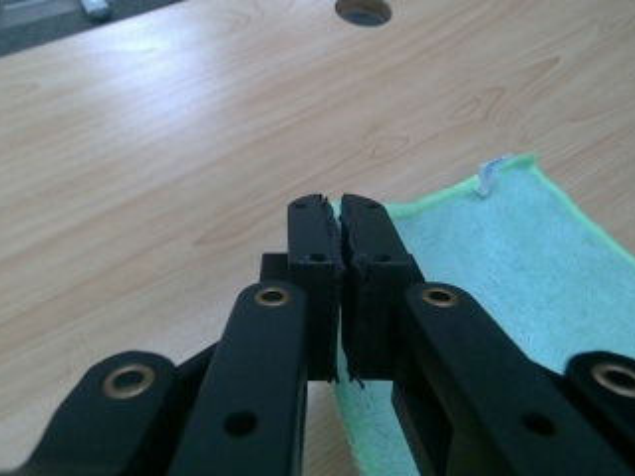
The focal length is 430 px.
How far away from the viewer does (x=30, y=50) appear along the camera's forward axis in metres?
0.303

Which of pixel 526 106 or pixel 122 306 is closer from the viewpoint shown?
pixel 122 306

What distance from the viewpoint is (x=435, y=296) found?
0.079 meters

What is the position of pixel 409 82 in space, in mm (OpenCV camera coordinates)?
(68, -116, 322)

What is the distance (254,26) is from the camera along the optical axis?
1.120ft

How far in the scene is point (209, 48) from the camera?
0.323 metres

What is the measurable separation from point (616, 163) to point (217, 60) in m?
0.290

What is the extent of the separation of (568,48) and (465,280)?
0.837 ft

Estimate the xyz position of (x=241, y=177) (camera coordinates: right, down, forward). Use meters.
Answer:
(-0.047, -0.037, 0.262)

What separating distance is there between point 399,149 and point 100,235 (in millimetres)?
190

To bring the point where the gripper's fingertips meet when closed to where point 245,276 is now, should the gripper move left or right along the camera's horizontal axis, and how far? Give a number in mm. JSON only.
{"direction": "left", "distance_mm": 40}

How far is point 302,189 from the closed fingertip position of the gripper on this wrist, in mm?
156

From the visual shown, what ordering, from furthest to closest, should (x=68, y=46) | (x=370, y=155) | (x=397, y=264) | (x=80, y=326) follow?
1. (x=68, y=46)
2. (x=370, y=155)
3. (x=80, y=326)
4. (x=397, y=264)

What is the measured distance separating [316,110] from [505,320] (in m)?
0.179

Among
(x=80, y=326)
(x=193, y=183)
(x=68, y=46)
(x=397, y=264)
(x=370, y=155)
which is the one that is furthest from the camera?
(x=68, y=46)

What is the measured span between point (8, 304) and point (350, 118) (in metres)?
0.228

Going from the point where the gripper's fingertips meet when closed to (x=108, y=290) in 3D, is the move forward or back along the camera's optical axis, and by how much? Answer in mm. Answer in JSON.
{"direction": "forward", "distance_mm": 108}

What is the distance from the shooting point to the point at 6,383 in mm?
189

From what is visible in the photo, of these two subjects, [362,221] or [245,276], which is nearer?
[362,221]

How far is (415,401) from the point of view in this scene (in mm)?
76

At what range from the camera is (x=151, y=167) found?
259 millimetres

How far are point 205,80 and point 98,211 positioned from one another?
125 millimetres

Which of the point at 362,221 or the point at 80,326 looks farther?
the point at 80,326

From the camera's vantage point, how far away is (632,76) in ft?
1.155

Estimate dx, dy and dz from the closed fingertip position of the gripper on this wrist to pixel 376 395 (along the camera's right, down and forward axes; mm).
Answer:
(25, 76, 89)

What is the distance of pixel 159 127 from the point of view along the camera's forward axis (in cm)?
27.7

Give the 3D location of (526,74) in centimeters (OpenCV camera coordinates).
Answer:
(16.4, -12.8, 34.1)
